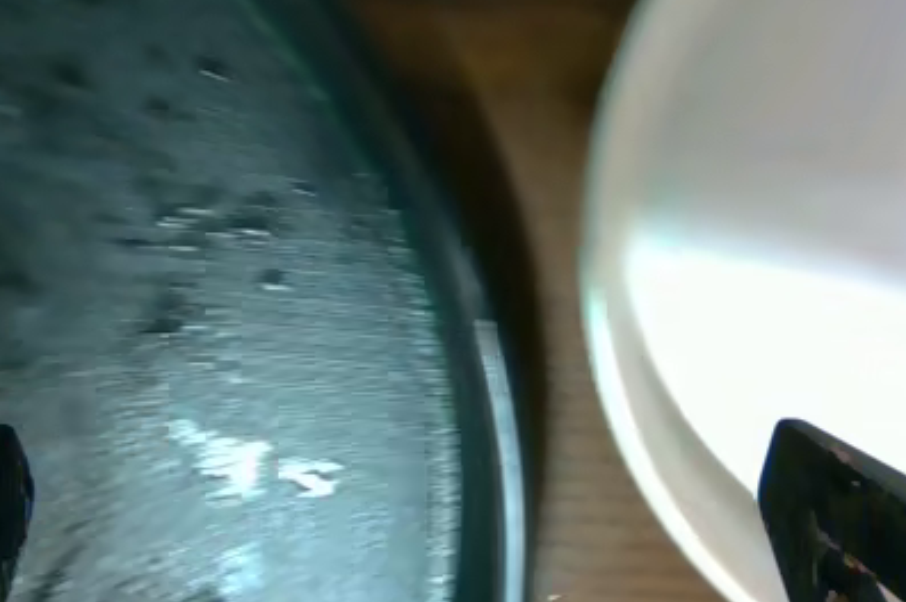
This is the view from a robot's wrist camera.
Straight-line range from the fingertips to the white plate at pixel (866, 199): 5 in.
